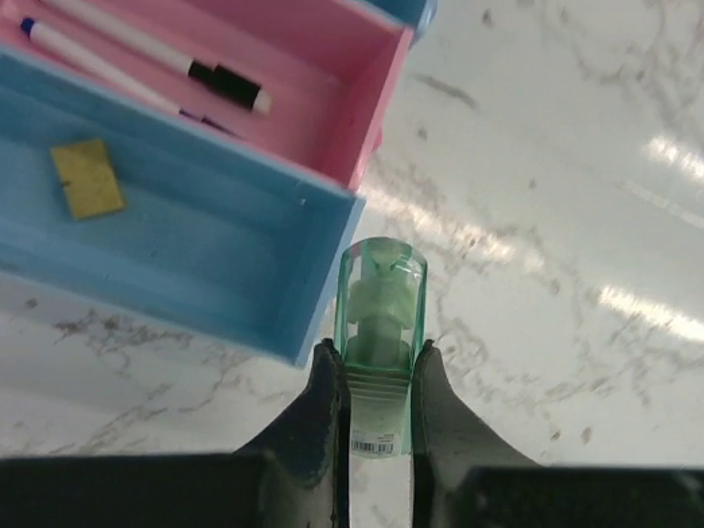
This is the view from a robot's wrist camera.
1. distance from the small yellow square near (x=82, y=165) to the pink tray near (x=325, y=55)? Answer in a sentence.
A string stretched from the small yellow square near (x=82, y=165) to the pink tray near (x=325, y=55) would measure 12.5 centimetres.
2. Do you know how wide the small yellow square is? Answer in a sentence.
In reality, the small yellow square is 2.2 centimetres wide.
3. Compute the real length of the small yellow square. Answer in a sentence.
At full length, the small yellow square measures close to 3.3 centimetres.
